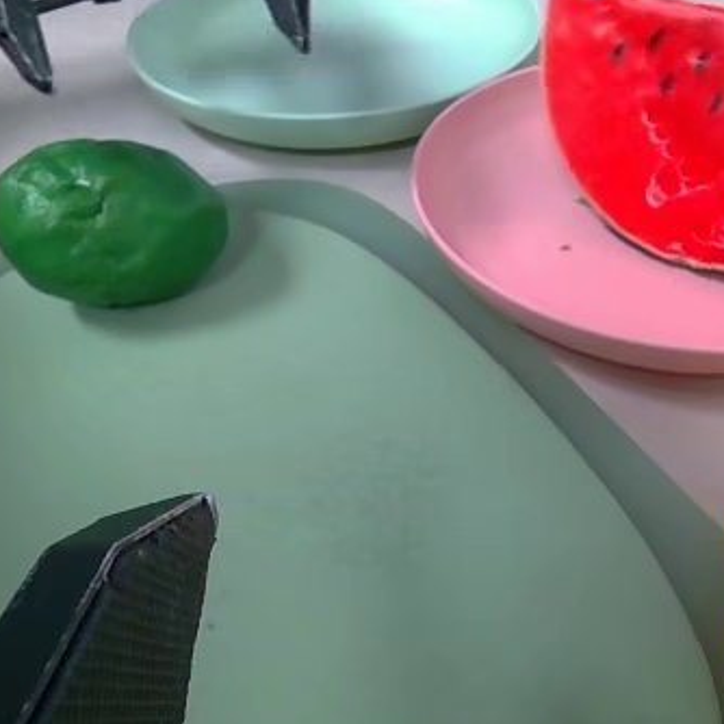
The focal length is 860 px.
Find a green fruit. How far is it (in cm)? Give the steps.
Location: (102, 220)
Endpoints: (104, 306), (113, 142)
Apparent size = sqrt((113 - 104)^2 + (306 - 142)^2) = 164 px
Actual size ≈ 5.1 cm
Depth = focal length * actual size / apparent size = 860 * 5.1 / 164 = 26.7 cm
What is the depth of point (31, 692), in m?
0.06
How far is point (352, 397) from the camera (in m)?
0.26
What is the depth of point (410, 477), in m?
0.24
